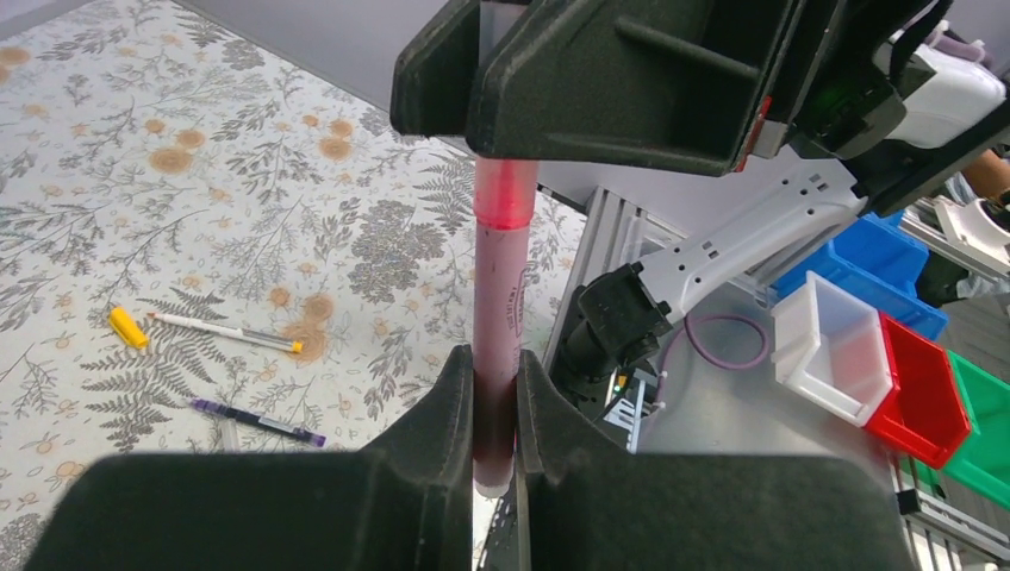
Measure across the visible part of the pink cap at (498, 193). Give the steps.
Actual size ≈ 1.2 cm
Edge pixels: (475, 192), (535, 196)
Size in pixels = √((535 - 475)² + (196 - 192)²) = 60 px
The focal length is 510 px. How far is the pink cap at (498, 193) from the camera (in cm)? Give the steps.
Depth = focal length × actual size / size in pixels = 510 × 1.2 / 60 = 10.2 cm
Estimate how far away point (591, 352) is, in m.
0.538
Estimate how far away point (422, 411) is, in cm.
9.6
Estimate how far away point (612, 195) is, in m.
0.804
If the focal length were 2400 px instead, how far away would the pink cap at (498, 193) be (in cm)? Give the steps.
Depth = focal length × actual size / size in pixels = 2400 × 1.2 / 60 = 48.0 cm
